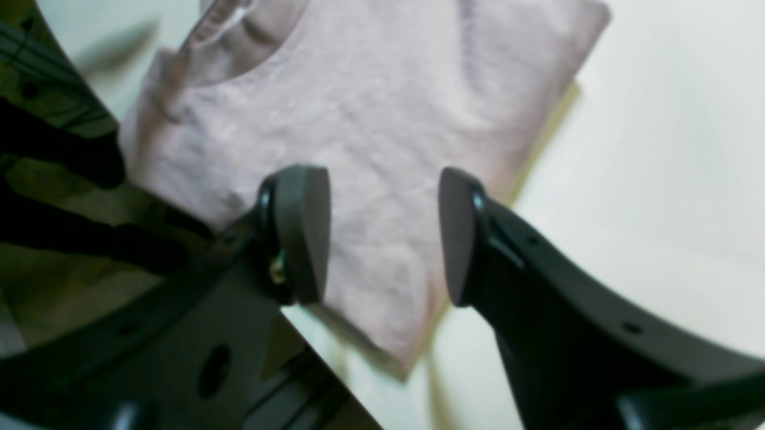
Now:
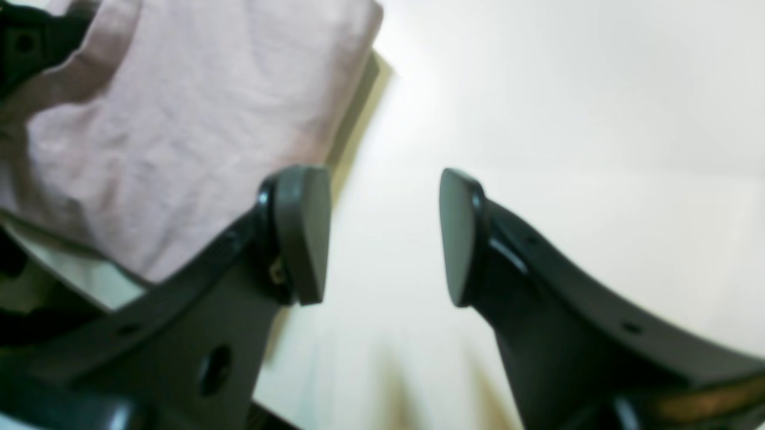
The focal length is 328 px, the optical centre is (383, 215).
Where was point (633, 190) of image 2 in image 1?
out of view
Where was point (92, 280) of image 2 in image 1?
hidden
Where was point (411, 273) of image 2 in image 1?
hidden
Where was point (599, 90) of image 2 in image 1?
out of view
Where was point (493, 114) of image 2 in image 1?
[764, 195]
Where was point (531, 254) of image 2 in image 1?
on the gripper
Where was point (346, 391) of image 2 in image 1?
out of view
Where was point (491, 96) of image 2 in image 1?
out of view
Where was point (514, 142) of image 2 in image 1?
out of view
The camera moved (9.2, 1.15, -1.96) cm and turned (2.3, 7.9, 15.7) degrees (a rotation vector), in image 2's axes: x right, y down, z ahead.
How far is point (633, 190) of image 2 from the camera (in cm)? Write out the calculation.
Same point in image 1: out of view, so can't triangulate
Depth ≈ 20.3 cm
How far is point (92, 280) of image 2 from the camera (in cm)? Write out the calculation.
Same point in image 1: hidden, so can't triangulate
Depth ≈ 20.8 cm
